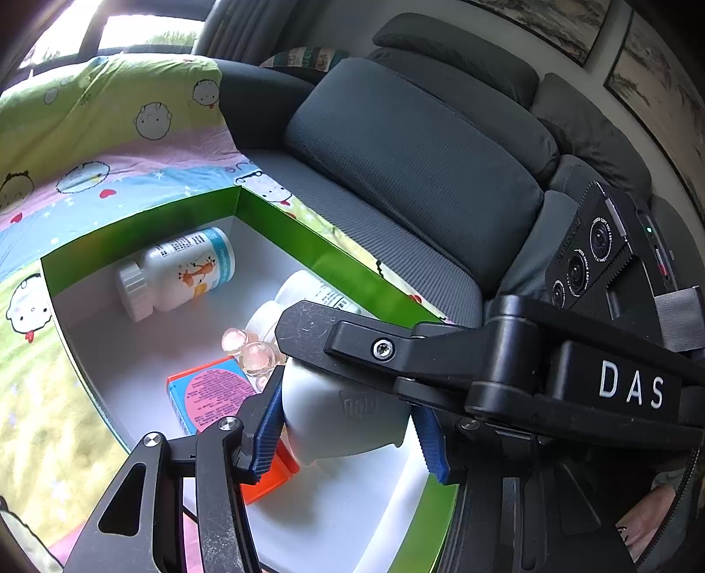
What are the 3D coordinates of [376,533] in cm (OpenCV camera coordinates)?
(1.8, 15.6, 13.3)

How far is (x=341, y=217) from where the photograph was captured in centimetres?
47.3

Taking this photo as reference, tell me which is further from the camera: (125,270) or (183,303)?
(183,303)

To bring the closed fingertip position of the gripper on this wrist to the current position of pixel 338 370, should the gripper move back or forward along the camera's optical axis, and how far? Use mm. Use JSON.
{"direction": "back", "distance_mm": 54}

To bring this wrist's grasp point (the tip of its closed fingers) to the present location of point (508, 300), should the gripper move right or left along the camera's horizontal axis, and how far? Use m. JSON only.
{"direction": "right", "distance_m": 0.025}

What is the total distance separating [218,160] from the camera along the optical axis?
1.363ft

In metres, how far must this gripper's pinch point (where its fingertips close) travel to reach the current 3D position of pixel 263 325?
0.080

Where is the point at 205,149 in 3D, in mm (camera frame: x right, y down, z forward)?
(-274, -289, 405)

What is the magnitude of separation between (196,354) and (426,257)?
0.458 m

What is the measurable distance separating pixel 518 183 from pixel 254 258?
2.090ft

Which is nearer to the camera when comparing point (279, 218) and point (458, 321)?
point (279, 218)

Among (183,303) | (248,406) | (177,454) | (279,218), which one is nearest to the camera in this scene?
(177,454)

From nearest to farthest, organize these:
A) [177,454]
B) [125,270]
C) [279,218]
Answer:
[177,454]
[125,270]
[279,218]

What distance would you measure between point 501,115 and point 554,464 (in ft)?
2.790

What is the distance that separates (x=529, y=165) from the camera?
562 millimetres

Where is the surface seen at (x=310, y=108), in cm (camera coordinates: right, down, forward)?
(-10.1, -49.9, 56.8)

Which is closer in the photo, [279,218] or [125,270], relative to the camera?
[125,270]

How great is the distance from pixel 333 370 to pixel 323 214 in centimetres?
40.9

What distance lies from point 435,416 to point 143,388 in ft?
0.582

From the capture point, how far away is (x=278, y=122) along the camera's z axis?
584 millimetres

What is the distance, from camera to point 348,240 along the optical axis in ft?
1.331

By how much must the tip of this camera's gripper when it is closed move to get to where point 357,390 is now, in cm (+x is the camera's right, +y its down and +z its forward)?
(0.3, -0.5, -4.4)

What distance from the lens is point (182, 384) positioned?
122 mm

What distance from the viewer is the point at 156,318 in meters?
0.176

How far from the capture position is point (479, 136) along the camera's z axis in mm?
538

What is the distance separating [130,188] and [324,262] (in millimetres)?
304

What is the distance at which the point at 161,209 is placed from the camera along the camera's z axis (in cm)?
16.8
